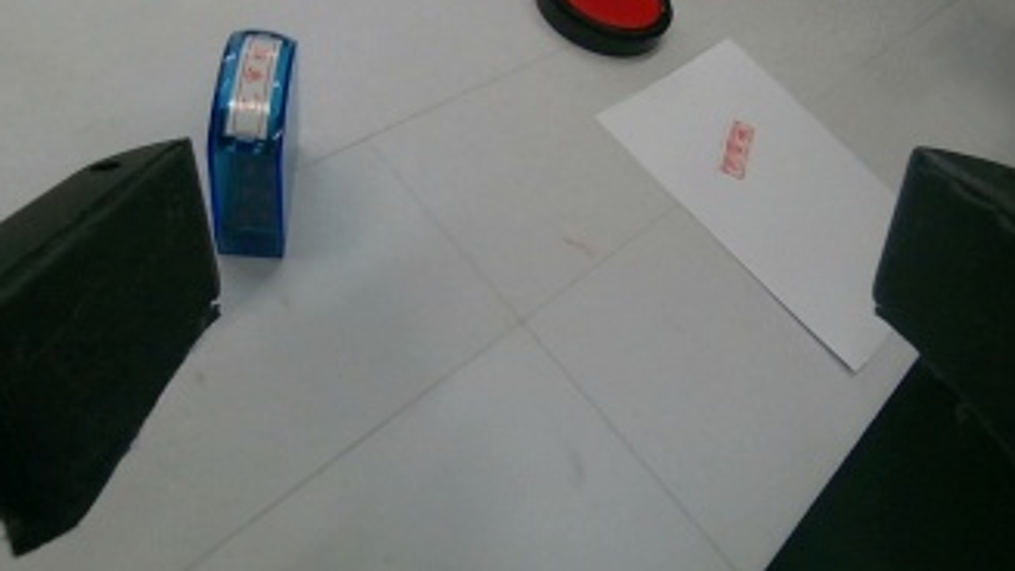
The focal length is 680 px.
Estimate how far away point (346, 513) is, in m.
0.184
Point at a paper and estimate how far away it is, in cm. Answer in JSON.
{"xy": [749, 159], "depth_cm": 30.6}
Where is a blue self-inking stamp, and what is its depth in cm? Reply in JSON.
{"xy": [256, 119], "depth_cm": 18.0}
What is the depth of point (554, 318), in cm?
23.5
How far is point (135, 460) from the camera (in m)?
0.177
